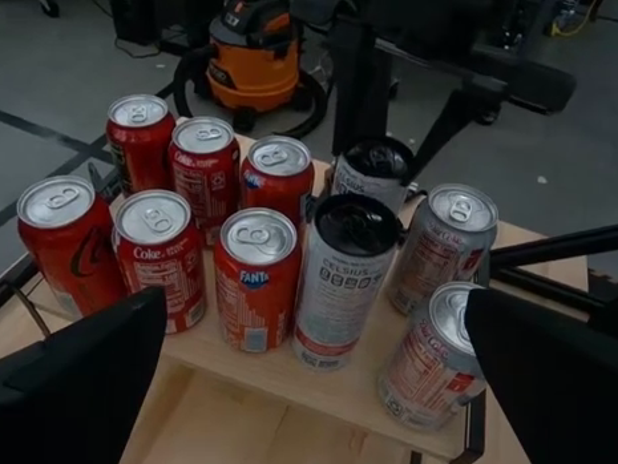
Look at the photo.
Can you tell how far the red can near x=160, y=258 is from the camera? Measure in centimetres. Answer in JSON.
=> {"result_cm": 29.8}
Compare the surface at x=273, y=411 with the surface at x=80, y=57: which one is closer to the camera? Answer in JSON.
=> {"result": "surface at x=273, y=411"}
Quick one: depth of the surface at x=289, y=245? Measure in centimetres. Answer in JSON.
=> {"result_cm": 30.3}
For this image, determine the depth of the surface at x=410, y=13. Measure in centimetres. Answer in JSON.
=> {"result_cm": 26.2}
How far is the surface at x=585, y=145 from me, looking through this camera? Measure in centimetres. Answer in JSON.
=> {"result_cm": 243.3}
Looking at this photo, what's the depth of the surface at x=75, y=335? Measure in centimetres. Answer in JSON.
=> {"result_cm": 7.3}
